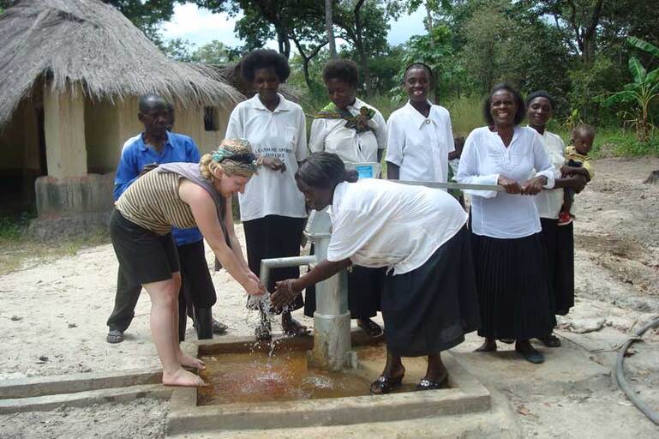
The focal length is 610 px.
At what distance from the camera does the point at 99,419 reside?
106 inches

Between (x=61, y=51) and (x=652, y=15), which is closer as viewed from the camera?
(x=61, y=51)

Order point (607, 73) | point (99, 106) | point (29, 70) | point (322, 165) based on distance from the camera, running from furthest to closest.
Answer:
point (607, 73)
point (99, 106)
point (29, 70)
point (322, 165)

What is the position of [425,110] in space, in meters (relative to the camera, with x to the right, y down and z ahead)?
(0.57, -0.65, 3.63)

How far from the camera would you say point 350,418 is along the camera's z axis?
253 cm

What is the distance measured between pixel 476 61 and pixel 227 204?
54.6ft

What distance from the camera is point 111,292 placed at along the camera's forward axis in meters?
5.46

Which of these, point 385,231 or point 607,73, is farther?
point 607,73

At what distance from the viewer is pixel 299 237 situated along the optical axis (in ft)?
12.1

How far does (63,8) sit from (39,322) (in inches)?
276

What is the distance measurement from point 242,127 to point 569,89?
16262 mm

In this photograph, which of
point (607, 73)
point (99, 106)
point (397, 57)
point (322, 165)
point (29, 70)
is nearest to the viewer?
point (322, 165)

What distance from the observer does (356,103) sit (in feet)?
12.0

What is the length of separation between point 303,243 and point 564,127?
13.4 metres

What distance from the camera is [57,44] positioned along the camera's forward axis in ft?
28.7

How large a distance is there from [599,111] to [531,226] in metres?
14.5

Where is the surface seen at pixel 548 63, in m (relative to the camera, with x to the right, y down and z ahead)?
(6.38, -4.57, 17.77)

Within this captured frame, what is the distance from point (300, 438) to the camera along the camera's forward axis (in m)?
2.43

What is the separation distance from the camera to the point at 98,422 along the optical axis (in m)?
2.68

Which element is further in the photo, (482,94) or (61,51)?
(482,94)

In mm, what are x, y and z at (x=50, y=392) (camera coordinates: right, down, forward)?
(-1346, 832, 2930)

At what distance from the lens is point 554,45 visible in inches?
695

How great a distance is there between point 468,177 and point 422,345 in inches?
42.3
